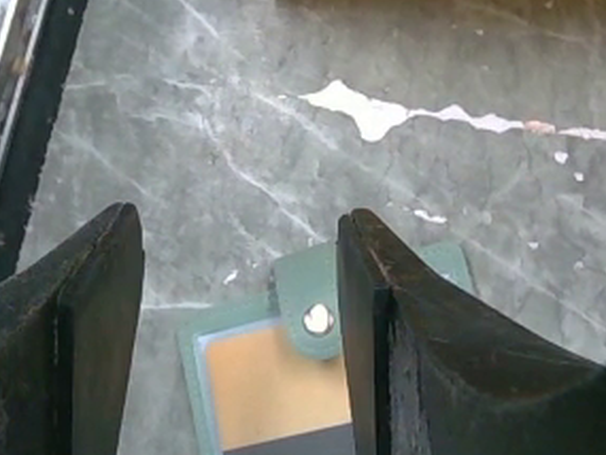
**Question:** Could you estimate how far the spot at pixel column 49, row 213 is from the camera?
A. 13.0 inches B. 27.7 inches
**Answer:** A. 13.0 inches

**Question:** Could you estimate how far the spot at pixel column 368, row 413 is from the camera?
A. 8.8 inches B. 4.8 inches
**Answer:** B. 4.8 inches

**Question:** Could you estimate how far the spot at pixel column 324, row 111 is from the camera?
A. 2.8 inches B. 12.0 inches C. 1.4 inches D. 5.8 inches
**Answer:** B. 12.0 inches

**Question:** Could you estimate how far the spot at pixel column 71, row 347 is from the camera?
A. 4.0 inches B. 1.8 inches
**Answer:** A. 4.0 inches

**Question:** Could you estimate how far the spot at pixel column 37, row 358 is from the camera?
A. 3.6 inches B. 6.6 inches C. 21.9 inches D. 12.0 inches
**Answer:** A. 3.6 inches

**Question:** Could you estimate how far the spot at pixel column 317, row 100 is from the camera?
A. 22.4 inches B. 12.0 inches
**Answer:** B. 12.0 inches

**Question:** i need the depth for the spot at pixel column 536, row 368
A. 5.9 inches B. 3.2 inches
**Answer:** B. 3.2 inches

